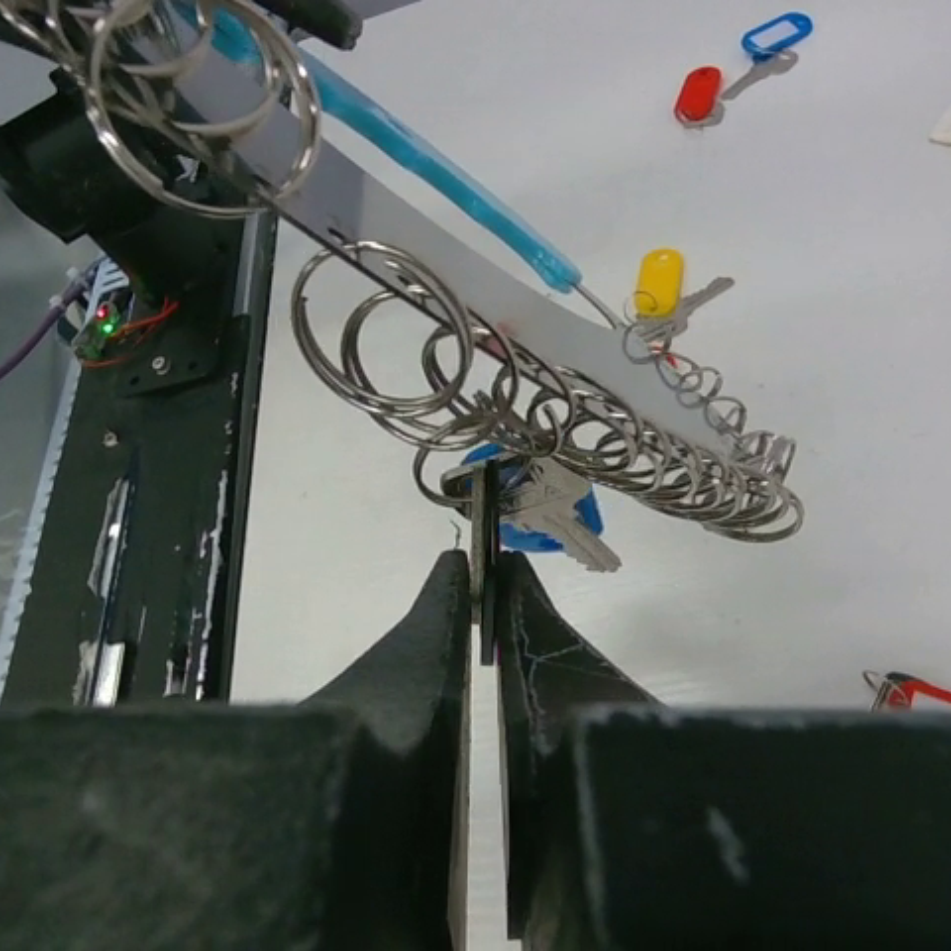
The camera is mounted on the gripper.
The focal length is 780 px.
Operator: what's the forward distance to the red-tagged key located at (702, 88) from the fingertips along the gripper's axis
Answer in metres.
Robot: about 0.395 metres
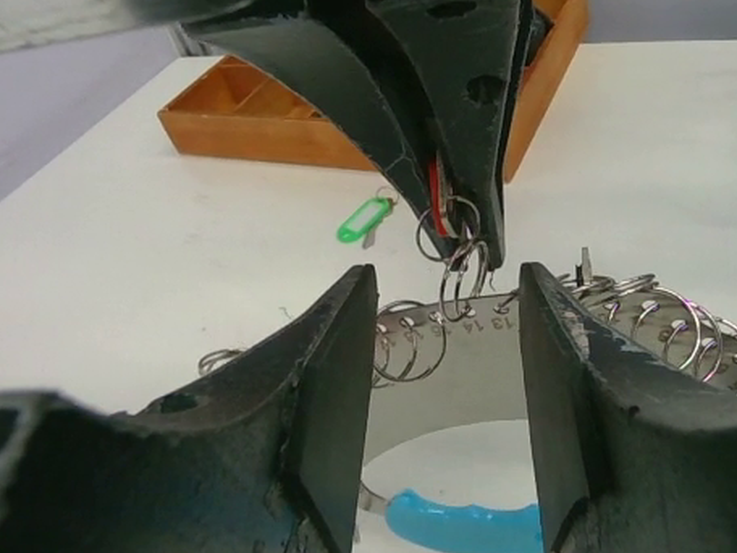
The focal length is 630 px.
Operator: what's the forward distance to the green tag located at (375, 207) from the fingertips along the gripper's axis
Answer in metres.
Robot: about 0.223 metres
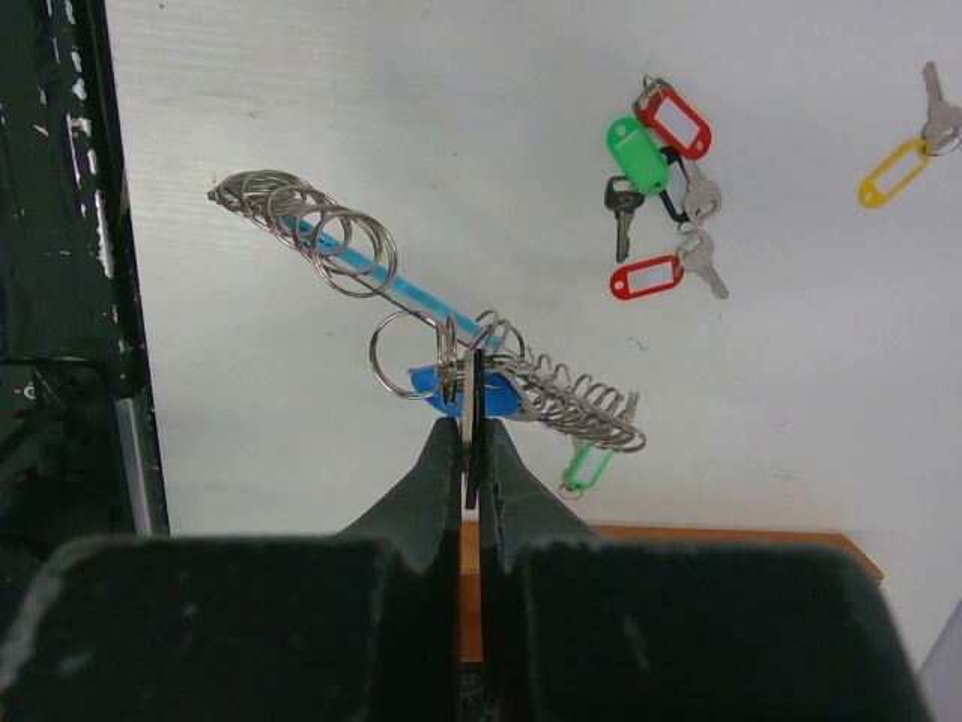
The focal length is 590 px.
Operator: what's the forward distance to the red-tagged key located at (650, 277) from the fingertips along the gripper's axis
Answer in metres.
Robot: about 0.195 metres
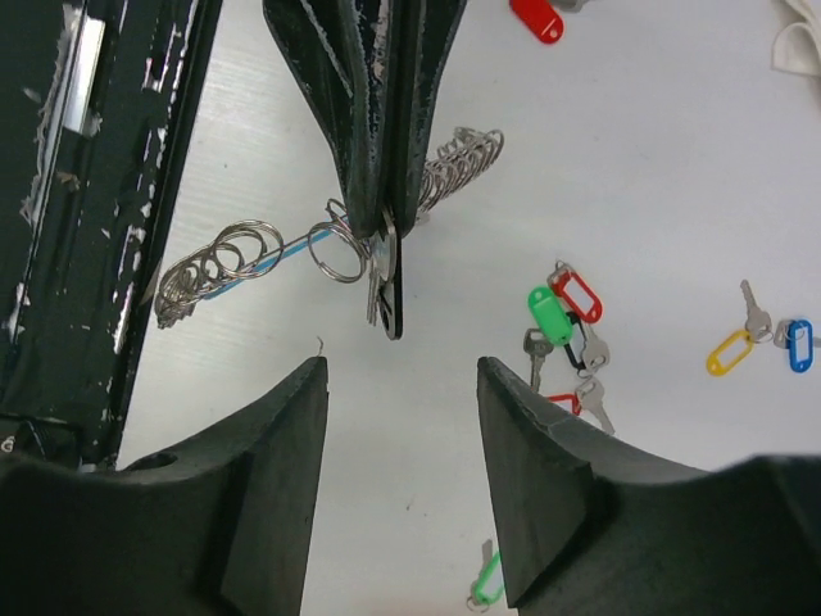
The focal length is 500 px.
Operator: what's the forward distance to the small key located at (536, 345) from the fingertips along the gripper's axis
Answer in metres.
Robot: about 0.139 metres
